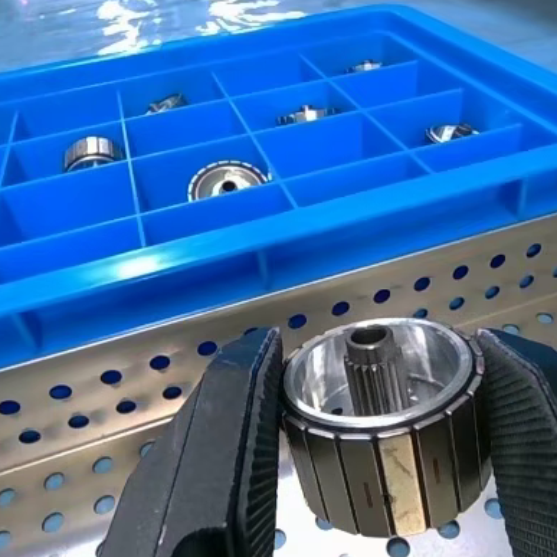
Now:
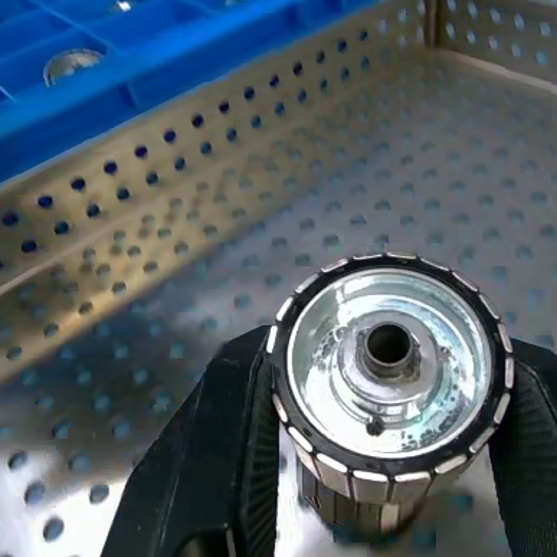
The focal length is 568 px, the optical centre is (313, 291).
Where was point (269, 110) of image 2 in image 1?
[443, 306]
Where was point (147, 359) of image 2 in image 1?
out of view
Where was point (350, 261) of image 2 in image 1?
moved
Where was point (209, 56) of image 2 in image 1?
[379, 232]
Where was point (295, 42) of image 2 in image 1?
[505, 227]
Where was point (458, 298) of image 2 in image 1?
moved
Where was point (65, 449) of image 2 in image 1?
out of view
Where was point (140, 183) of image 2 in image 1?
hidden
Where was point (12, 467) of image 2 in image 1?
out of view
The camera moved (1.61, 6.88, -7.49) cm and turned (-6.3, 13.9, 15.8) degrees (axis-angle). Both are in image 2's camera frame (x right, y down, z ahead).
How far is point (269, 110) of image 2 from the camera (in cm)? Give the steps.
In image 1: (443, 306)
Lens distortion: small
Corrected for the turn = (443, 306) rotated by (6.3, -13.9, -15.8) degrees = (296, 228)
Disparity in y = 228 − 110 = 118 px
Pixels from centre = 228 − 291 = -63 px
Depth = (focal length × move down − pixels from centre × move ahead) ÷ disparity = (568 × 6.88 − (-63) × (-7.49)) ÷ 118 = (3907.84 − 471.87) ÷ 118 = 3435.97 ÷ 118 = 29.1 cm
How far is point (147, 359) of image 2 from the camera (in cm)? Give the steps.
In image 1: out of view, so can't triangulate
Depth by eye ≈ 20.7 cm
